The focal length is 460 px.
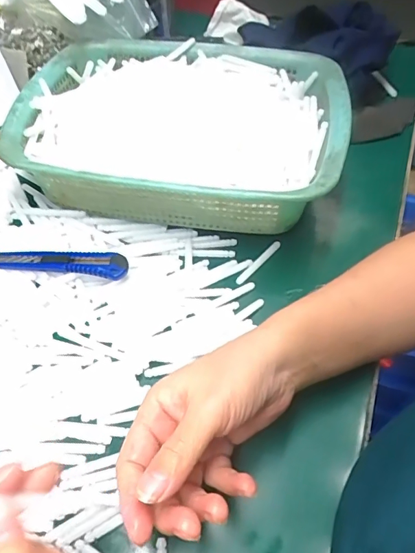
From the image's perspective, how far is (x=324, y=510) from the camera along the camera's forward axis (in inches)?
11.73

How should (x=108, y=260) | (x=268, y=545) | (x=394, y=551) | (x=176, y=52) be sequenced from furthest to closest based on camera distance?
(x=176, y=52), (x=108, y=260), (x=268, y=545), (x=394, y=551)

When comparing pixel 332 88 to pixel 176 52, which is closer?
pixel 332 88

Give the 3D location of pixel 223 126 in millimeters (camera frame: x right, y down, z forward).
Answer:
(16, -153, 475)

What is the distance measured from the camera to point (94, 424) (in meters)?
0.321

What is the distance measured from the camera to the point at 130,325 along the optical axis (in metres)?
0.366

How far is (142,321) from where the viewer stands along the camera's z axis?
0.368 metres

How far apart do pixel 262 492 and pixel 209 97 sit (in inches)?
14.42

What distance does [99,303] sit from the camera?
376mm

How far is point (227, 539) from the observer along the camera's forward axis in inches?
11.12

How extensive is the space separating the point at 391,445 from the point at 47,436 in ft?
0.714

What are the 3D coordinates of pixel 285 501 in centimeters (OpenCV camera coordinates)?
(5.1, 14.7, 30.6)

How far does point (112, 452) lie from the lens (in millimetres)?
313

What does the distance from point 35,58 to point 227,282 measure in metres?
0.298

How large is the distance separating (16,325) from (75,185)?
0.124 meters

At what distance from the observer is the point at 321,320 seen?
29.6 cm

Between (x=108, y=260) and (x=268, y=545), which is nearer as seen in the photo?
(x=268, y=545)

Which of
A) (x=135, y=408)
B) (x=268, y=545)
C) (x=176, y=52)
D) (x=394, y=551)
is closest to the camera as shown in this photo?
(x=394, y=551)

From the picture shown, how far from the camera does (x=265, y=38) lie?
1.780ft

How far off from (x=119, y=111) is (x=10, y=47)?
0.395 ft

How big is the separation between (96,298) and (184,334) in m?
0.080

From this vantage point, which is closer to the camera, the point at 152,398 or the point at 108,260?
the point at 152,398

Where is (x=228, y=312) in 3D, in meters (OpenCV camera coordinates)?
(0.017, 0.029, 0.379)
